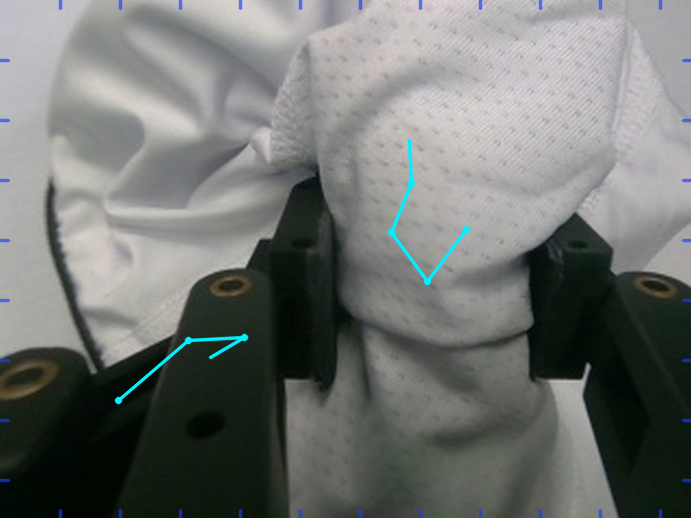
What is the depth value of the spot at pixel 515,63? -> Approx. 7.9 centimetres.
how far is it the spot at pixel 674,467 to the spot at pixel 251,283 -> Approx. 6.5 centimetres.
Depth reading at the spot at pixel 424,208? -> Approx. 8.1 centimetres.
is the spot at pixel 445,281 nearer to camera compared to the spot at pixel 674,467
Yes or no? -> No.
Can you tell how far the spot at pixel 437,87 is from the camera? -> Approx. 7.9 centimetres.
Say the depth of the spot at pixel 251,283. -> Approx. 8.0 centimetres.
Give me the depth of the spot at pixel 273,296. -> Approx. 7.7 centimetres.
